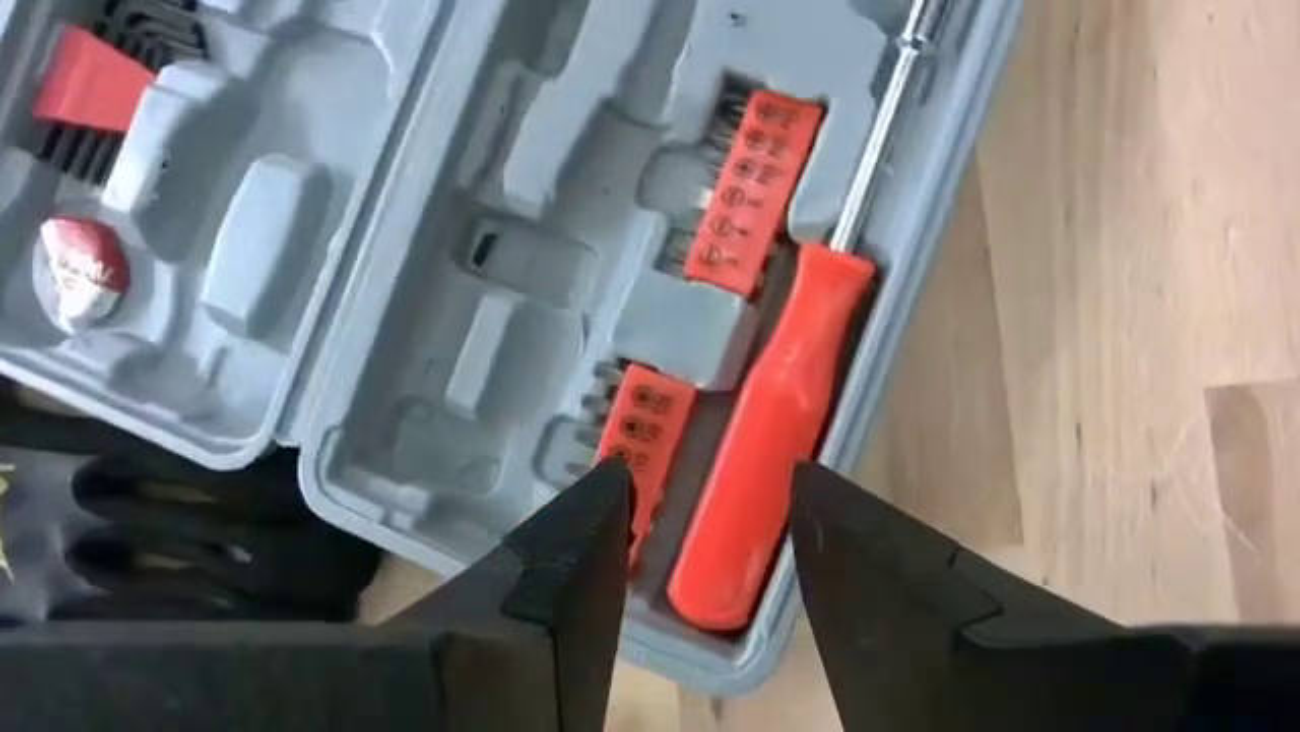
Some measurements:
For this image, determine the depth of the small red-and-white tape measure.

18 cm

What length does the small red-and-white tape measure have?

3 cm

What does the small red-and-white tape measure measure across?

2 cm

Find the depth of the red-handled screwdriver.

15 cm

